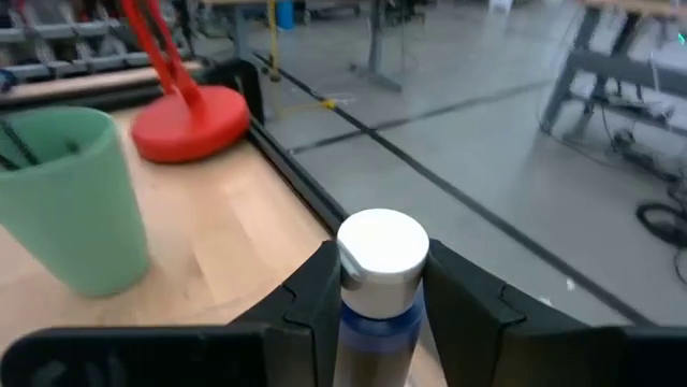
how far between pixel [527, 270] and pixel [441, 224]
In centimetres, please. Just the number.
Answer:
39
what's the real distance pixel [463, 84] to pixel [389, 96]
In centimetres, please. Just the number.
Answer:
74
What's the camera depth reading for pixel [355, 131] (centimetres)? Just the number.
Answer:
229
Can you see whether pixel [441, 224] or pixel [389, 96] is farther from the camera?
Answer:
pixel [389, 96]
